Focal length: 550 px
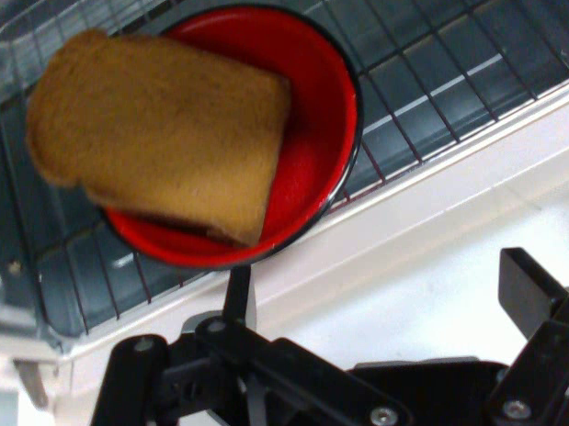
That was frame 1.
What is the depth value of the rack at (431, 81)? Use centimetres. 35.7 cm
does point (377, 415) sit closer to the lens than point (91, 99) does yes
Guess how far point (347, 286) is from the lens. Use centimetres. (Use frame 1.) 34.2 cm
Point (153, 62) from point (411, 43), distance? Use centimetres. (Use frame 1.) 17.2 cm
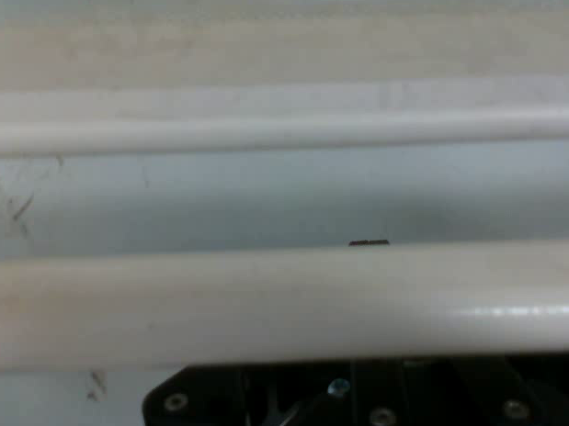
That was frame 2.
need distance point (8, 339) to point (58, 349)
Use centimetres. 0.8 cm
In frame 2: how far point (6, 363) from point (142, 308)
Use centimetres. 2.5 cm
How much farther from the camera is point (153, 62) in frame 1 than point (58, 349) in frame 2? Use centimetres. 22.9 cm
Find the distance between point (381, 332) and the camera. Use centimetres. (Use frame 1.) 33.2 cm
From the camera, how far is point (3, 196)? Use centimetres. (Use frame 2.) 23.6 cm
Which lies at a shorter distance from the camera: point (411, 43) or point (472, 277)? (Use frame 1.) point (472, 277)
